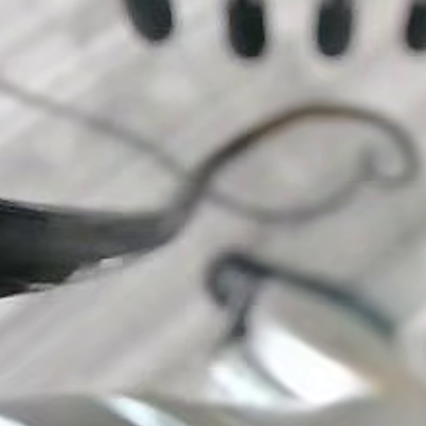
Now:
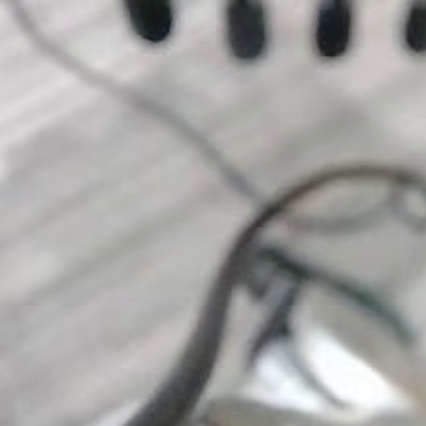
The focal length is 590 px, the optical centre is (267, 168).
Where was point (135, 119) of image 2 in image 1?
[83, 137]
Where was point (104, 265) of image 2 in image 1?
[64, 290]
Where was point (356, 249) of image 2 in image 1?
[322, 242]
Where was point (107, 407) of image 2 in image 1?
out of view
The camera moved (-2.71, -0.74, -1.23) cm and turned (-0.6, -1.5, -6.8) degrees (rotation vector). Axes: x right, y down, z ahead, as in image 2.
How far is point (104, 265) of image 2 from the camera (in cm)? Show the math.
In image 1: (64, 290)
Lens distortion: small
Without the rotation = (64, 290) rotated by (0.6, 1.5, 6.8) degrees = (69, 259)
Shift in x = 69 - 104 = -35 px
Pixels from centre = 69 - 267 = -198 px
Depth = (focal length * move right - pixels from centre * move ahead) / shift = (590 * (-2.71) - (-198) * (-1.23)) / (-35) = (-1598.9 - 243.54) / (-35) = -1842.44 / (-35) = 52.6 cm
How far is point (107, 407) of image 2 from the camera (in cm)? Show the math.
In image 1: out of view, so can't triangulate
Depth by eye ≈ 53.1 cm
